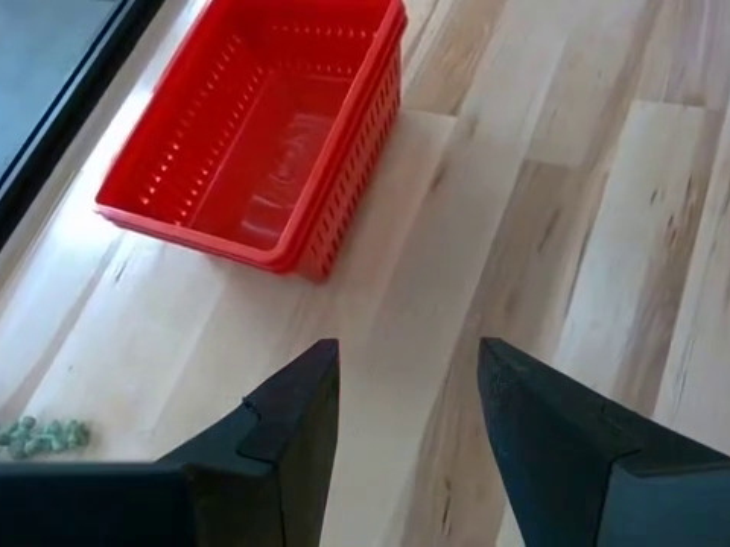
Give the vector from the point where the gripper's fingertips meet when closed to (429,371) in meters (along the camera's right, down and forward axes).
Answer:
(0.020, 0.027, 0.129)

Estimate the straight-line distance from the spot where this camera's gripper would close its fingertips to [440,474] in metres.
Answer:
0.13

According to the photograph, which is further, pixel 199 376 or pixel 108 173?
pixel 199 376

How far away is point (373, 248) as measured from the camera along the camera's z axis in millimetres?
272

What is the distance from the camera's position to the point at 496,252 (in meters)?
0.25

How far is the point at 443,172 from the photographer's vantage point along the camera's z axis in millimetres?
278

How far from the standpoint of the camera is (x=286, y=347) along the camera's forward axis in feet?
0.86

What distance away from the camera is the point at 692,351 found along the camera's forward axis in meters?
0.21

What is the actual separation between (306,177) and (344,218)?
0.04 m

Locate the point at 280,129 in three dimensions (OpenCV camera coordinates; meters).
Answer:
(-0.052, -0.088, 0.304)

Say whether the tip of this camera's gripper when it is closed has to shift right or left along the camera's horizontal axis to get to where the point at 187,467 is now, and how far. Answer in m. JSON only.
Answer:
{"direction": "left", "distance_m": 0.024}

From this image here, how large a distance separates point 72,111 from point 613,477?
42.4 cm

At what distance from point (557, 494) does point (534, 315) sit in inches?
6.81

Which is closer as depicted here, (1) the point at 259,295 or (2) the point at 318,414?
(2) the point at 318,414

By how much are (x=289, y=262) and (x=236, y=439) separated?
0.14 m

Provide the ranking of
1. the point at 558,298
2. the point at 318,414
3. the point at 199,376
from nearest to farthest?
1. the point at 318,414
2. the point at 558,298
3. the point at 199,376

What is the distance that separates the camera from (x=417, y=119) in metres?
0.30

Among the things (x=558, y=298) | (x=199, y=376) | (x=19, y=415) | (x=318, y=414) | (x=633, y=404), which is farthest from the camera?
(x=19, y=415)

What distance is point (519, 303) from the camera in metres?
0.24

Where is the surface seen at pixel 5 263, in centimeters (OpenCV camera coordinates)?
(-25.0, -0.7, 34.2)

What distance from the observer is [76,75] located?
1.232 feet

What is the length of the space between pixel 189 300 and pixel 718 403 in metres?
0.27

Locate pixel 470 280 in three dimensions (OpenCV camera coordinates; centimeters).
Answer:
(5.4, 0.4, 25.0)

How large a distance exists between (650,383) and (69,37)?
245.0 cm

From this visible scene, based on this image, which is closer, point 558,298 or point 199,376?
point 558,298

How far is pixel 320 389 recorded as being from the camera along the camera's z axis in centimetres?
8.0

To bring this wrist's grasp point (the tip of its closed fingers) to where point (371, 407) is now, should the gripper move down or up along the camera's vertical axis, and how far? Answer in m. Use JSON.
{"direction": "down", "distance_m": 0.045}
